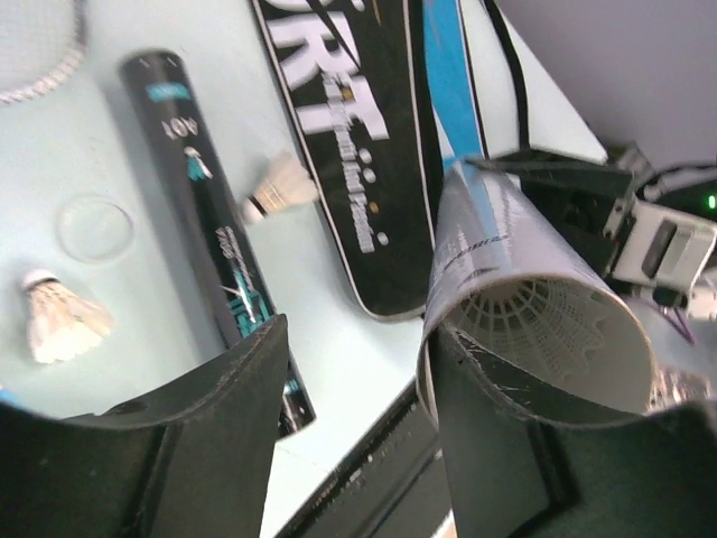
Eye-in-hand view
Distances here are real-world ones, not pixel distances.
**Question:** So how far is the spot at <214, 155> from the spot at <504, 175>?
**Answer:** Around 0.277 meters

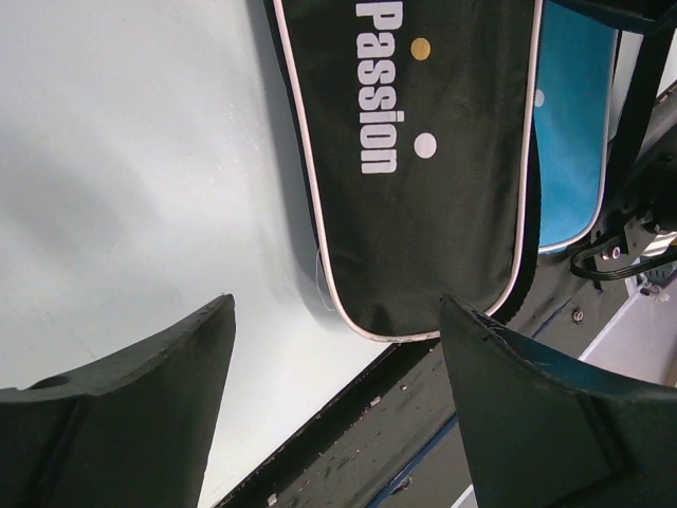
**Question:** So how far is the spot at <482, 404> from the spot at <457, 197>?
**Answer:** Around 0.112 meters

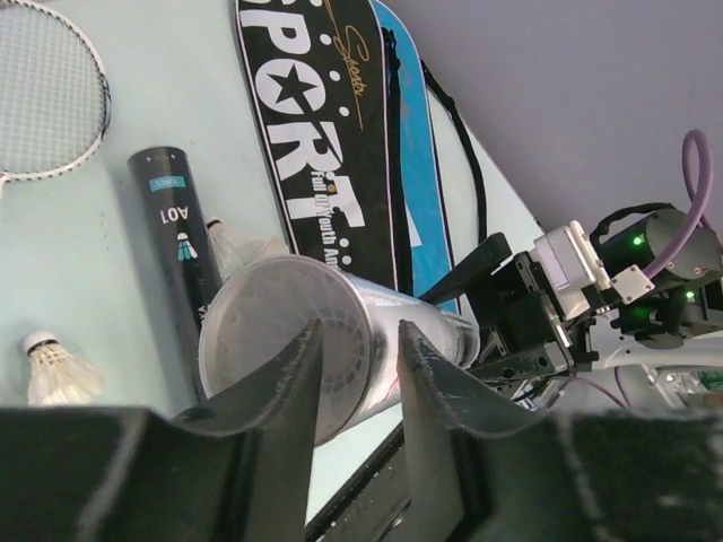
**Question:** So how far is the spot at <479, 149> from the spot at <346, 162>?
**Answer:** Around 0.301 meters

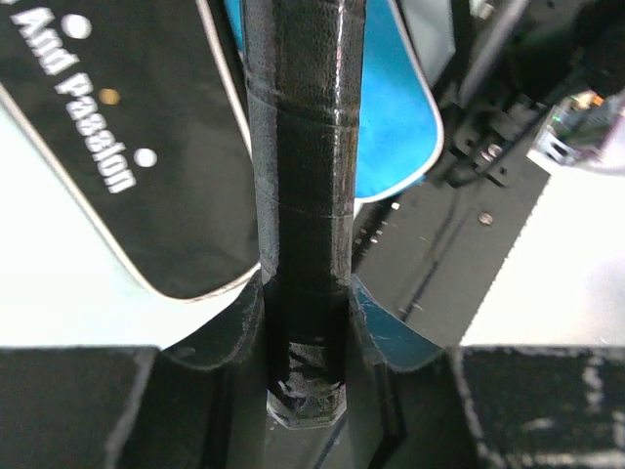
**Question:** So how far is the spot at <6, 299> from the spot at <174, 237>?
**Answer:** Around 0.117 meters

